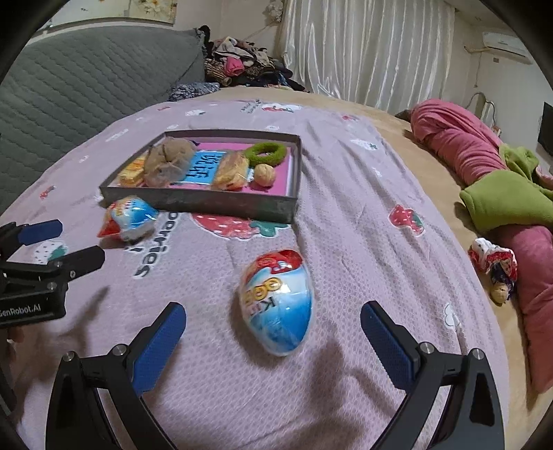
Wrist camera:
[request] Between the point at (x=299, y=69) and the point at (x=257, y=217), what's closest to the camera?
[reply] the point at (x=257, y=217)
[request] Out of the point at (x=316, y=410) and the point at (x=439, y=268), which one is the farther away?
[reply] the point at (x=439, y=268)
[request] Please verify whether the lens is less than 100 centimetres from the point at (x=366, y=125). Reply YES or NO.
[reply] YES
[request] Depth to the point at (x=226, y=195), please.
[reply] 23.6 centimetres
